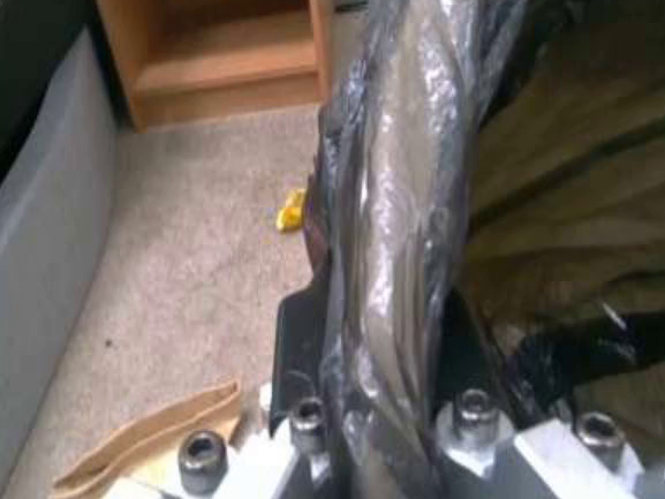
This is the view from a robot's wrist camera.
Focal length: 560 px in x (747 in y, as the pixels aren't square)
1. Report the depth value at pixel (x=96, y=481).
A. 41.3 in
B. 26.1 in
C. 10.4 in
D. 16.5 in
B.
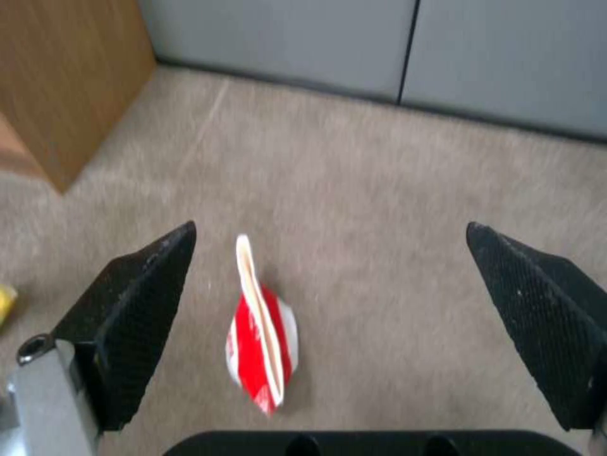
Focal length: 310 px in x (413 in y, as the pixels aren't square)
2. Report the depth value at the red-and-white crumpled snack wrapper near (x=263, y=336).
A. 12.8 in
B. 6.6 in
A.
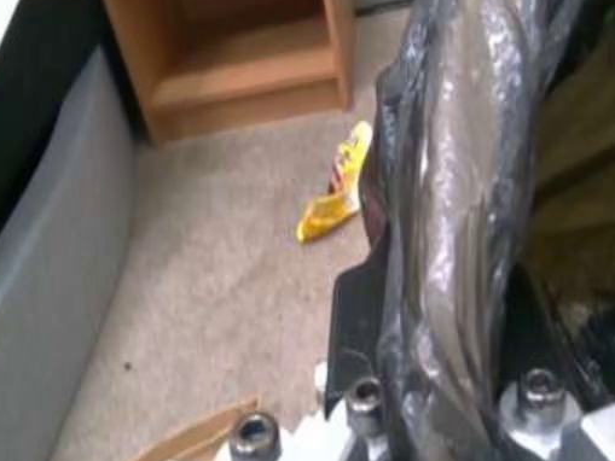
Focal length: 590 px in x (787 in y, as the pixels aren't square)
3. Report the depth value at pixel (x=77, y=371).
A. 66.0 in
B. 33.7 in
B.
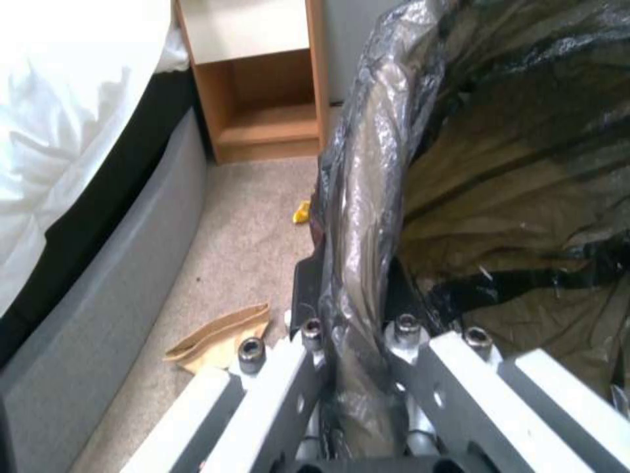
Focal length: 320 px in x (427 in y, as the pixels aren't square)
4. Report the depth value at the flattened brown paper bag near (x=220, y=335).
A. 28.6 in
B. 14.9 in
A.
